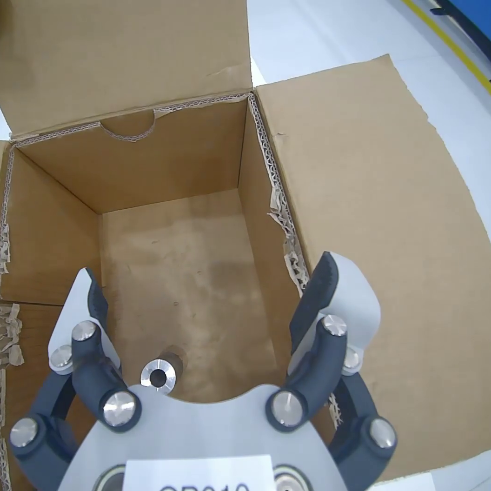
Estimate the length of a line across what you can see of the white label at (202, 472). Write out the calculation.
Real size ≈ 3.4 cm
Edge pixels: (125, 472), (273, 472)
Size in pixels = 273 - 125 = 148 px
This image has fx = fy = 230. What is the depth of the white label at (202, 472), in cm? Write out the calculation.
Distance from the camera = focal length * real size / size in pixels = 230 * 3.4 / 148 = 5.3 cm
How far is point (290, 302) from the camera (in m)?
0.180
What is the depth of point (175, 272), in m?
0.309
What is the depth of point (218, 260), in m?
0.309
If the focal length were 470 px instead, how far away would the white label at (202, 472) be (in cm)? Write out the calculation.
Distance from the camera = focal length * real size / size in pixels = 470 * 3.4 / 148 = 10.8 cm
